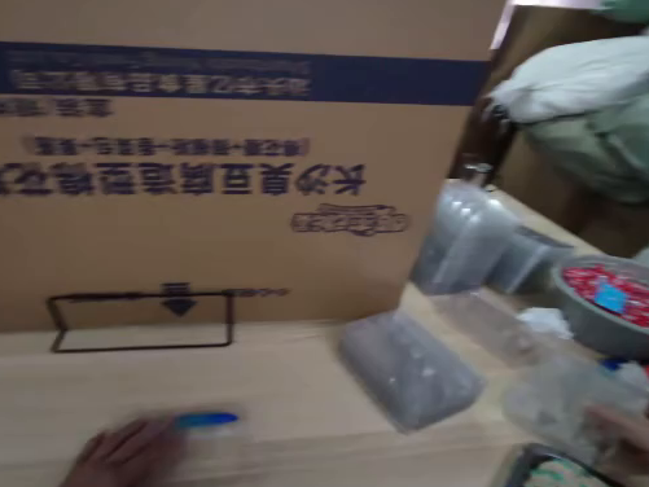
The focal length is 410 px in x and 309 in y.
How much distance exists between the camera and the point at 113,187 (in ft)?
1.34

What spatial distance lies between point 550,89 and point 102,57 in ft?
4.04

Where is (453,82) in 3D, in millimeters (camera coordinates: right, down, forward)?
(123, -208, 390)

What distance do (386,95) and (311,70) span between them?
79mm

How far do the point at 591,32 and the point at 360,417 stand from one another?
4.932 ft

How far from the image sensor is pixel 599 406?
57.4 cm

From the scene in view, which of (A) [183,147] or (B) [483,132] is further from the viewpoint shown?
(B) [483,132]

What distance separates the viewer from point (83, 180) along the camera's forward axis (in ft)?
1.31

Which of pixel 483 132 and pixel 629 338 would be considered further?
pixel 483 132

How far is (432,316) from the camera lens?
2.400 ft

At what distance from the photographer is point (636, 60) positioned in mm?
1029

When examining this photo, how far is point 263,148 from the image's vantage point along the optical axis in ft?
1.33

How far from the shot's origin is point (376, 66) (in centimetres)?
36.2

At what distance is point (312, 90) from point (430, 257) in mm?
453

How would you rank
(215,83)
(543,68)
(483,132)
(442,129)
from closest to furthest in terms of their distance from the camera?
(215,83), (442,129), (543,68), (483,132)

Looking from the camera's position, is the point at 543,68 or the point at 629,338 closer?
the point at 629,338

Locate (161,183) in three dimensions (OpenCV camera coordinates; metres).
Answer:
(-0.176, -0.086, 0.417)

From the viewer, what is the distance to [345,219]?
49.9cm

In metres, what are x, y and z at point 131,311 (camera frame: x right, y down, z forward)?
(-0.271, 0.123, 0.562)

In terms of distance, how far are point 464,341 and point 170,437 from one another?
445 mm

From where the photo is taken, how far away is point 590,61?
110.6 centimetres

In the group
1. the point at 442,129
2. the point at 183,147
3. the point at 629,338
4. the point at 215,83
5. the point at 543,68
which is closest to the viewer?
the point at 215,83

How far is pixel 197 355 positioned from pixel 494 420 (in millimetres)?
383
